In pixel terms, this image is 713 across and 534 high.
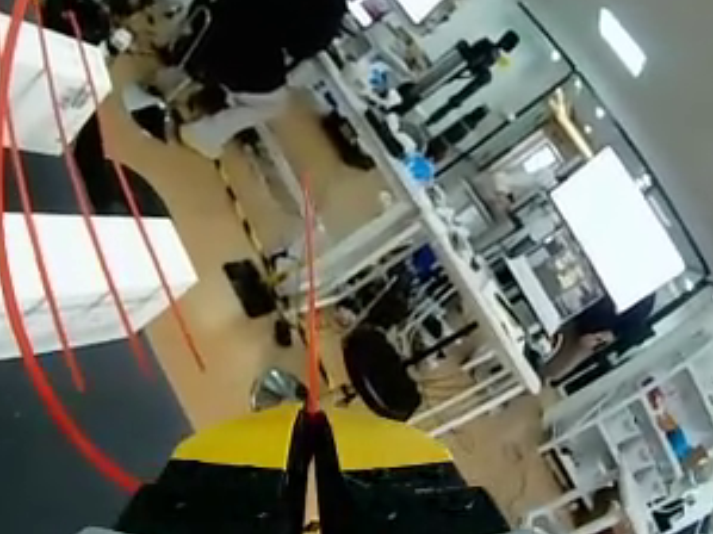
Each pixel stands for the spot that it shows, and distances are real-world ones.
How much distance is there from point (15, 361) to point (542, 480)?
4.073 metres

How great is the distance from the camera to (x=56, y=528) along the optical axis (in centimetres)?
27.7

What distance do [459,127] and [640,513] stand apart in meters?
4.021

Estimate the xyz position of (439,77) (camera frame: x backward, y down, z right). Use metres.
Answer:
(-3.783, -1.493, 0.689)

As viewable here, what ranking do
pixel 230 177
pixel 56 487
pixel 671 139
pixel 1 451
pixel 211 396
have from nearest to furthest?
pixel 1 451 < pixel 56 487 < pixel 211 396 < pixel 230 177 < pixel 671 139

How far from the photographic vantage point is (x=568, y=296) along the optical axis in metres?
2.054

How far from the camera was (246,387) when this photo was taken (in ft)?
5.513

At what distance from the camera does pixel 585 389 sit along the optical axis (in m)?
4.352

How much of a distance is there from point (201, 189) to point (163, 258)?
5.999ft

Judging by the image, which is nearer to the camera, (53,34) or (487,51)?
(53,34)

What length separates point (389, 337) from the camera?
2777 mm

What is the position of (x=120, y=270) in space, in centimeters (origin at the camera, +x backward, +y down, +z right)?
(-32.7, 0.6, -16.5)

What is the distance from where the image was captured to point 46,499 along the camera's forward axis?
0.284 metres

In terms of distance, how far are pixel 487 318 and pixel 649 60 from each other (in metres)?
3.429

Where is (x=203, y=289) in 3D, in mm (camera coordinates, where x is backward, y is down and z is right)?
(-1769, 90, -550)

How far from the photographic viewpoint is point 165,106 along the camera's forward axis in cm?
204.7

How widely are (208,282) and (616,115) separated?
198.76 inches

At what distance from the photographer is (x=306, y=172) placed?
10.276ft

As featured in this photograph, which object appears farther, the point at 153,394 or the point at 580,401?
the point at 580,401

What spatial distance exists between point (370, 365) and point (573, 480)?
3.437 m

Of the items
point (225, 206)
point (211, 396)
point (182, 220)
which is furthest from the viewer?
point (225, 206)

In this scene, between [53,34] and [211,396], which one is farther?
[211,396]

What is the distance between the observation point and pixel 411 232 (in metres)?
1.851
